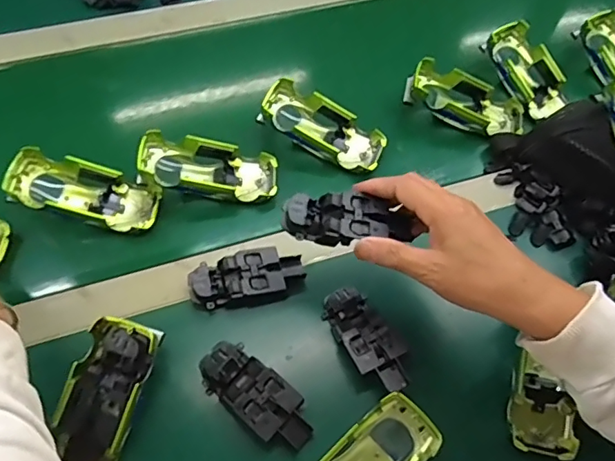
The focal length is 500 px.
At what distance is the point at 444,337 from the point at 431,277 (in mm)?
160

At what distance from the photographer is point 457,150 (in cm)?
57.5

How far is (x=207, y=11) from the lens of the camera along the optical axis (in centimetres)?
65.6

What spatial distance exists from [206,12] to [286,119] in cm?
22.1

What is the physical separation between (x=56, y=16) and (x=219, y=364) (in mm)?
517

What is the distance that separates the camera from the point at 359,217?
0.384m

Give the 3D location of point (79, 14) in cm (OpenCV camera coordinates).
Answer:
(-28.8, -27.2, 64.5)

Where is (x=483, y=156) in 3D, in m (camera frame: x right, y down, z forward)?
(0.197, -0.083, 0.566)

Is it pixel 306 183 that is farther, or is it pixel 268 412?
pixel 306 183

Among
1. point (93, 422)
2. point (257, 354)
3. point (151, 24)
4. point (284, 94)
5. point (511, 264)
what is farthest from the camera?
point (151, 24)

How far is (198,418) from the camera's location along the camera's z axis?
1.315 feet

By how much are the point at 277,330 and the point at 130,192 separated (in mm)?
205

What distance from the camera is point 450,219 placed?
0.345 m

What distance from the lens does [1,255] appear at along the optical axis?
0.457 m

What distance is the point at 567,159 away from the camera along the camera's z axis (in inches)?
19.84

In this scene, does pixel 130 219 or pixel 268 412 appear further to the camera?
pixel 130 219

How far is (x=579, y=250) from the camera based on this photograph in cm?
48.2

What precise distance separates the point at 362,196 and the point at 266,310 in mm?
139

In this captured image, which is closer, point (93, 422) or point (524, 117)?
point (93, 422)

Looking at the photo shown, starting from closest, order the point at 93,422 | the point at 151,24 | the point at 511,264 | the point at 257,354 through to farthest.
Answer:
the point at 511,264
the point at 93,422
the point at 257,354
the point at 151,24

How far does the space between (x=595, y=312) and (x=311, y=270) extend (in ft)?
0.777

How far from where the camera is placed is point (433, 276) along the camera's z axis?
0.346 metres

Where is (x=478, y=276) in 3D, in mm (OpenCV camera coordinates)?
(113, 31, 331)
